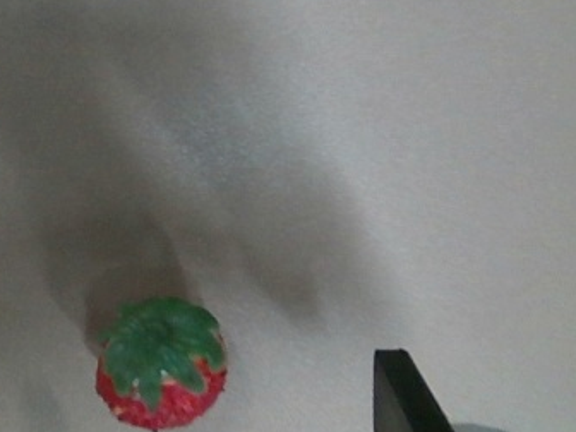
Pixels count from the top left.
Prompt: I'd like to know the vertical offset, gripper frame, from my fingers' line to the small red strawberry. Give it in m.
Response: 0.01 meters up

Prompt: Find the distance between the small red strawberry and the camera. Give it in m.
Response: approx. 0.15 meters

